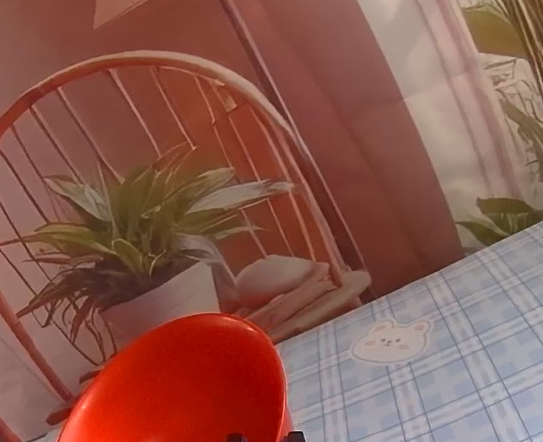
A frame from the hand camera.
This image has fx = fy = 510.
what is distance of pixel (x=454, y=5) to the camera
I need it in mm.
445 millimeters.
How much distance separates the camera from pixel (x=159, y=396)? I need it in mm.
193 millimeters.
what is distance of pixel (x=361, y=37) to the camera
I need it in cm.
45.8 centimeters.
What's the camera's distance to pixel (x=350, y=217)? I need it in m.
0.532 meters.
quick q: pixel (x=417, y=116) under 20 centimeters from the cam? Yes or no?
No.
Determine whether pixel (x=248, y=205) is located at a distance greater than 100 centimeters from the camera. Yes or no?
No.
